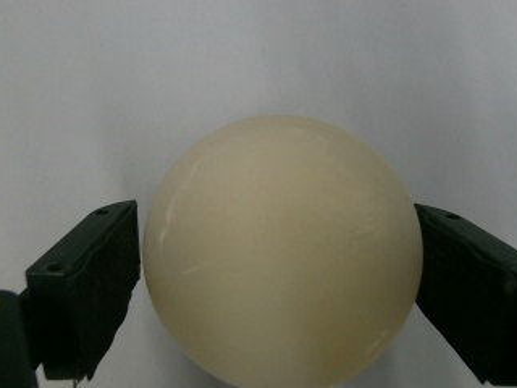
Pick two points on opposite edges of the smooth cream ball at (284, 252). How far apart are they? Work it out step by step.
Physical size ≈ 5.8 cm
Opposite edges: (144, 252), (420, 252)
Apparent size = 420 - 144 = 276 px
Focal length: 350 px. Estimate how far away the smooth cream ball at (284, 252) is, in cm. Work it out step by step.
Distance = focal length × physical size / apparent size = 350 × 5.8 / 276 = 7.4 cm
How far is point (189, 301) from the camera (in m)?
0.077
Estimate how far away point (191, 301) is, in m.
0.077
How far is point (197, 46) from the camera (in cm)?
11.1
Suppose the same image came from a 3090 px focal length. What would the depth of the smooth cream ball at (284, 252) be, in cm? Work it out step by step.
Distance = focal length × physical size / apparent size = 3090 × 5.8 / 276 = 64.9 cm
